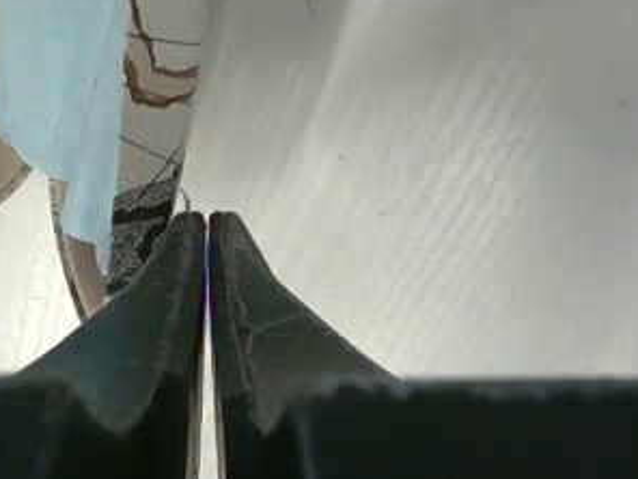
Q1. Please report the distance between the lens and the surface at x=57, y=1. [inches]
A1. 6.4 inches

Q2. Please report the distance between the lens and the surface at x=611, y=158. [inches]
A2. 6.9 inches

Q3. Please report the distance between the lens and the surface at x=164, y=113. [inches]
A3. 5.2 inches

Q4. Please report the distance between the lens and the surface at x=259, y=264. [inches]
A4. 4.6 inches

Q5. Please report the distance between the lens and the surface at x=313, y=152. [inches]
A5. 7.4 inches

